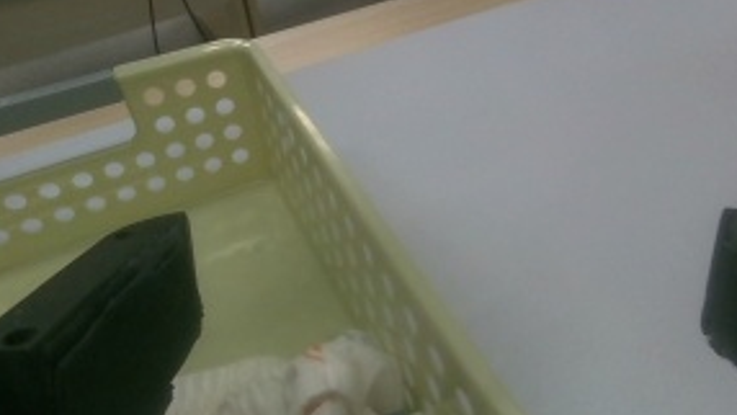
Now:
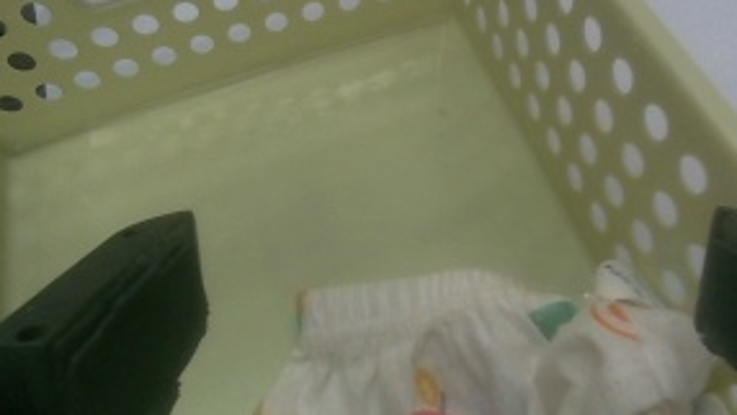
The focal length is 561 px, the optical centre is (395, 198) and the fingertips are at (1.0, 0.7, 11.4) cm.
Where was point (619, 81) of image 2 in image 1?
[333, 205]
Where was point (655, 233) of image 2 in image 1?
[390, 308]
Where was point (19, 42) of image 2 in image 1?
out of view
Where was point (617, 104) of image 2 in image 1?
[336, 221]
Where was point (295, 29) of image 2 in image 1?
[142, 197]
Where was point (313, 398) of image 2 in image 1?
out of view
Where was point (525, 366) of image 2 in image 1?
out of view
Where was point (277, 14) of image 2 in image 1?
[126, 187]
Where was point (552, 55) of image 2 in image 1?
[310, 196]
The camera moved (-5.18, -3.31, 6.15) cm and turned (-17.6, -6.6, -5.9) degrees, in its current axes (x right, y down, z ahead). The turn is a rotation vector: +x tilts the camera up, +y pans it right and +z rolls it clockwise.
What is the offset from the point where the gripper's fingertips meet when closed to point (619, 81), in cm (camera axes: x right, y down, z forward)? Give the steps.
In image 1: (333, 205)
Lens distortion: small
With the camera's turn undone = (333, 205) rotated by (17.6, 6.6, 5.9) degrees = (406, 25)
Disparity in x = 406 − 619 = -213 px
Pixels from centre = 406 − 395 = 11 px
Depth = (focal length × move right − pixels from centre × move ahead) ÷ disparity = (561 × (-5.18) − 11 × 6.15) ÷ (-213) = (-2905.98 − 67.65) ÷ (-213) = -2973.63 ÷ (-213) = 14.0 cm
Right of the camera = (x − centre x) × depth ÷ focal length = (619 − 395) × 14.0 ÷ 561 = 5.6 cm
Down from the camera = (y − centre y) × depth ÷ focal length = (81 − 198) × 14.0 ÷ 561 = -2.9 cm
Offset = (right, down, depth) − fingertips = (5.6, -2.9, 14.0) − (1.0, 0.7, 11.4) = (4.6, -3.6, 2.6) cm
Is that point where the fingertips would close? no
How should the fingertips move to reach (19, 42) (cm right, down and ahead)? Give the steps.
In image 1: out of view, so can't triangulate
Depth ≈ 18.8 cm
Right of the camera = (x − centre x) × depth ÷ focal length = (19 − 395) × 18.8 ÷ 561 = -12.6 cm
Down from the camera = (y − centre y) × depth ÷ focal length = (42 − 198) × 18.8 ÷ 561 = -5.2 cm
Offset = (right, down, depth) − fingertips = (-12.6, -5.2, 18.8) − (1.0, 0.7, 11.4) = (-13.6, -5.9, 7.4) cm
Is that point where the fingertips would close? no
